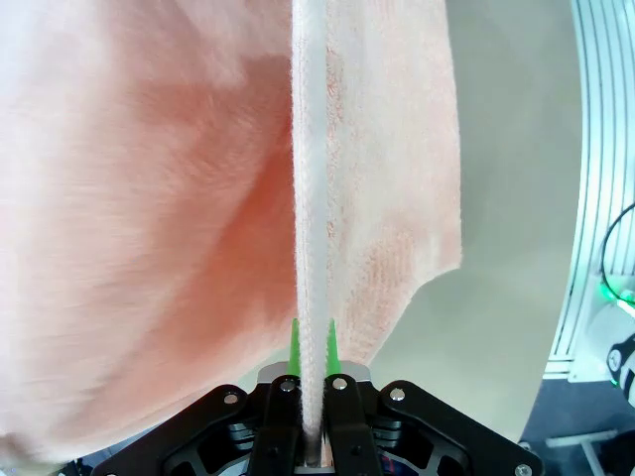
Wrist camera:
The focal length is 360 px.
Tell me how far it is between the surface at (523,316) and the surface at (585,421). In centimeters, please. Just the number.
169.2
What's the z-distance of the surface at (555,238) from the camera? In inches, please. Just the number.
16.6
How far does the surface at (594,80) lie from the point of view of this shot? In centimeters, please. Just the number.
45.7
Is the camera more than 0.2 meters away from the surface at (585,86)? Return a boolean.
true
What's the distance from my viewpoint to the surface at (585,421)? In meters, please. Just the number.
1.370
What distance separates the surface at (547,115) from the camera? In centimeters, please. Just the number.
38.6
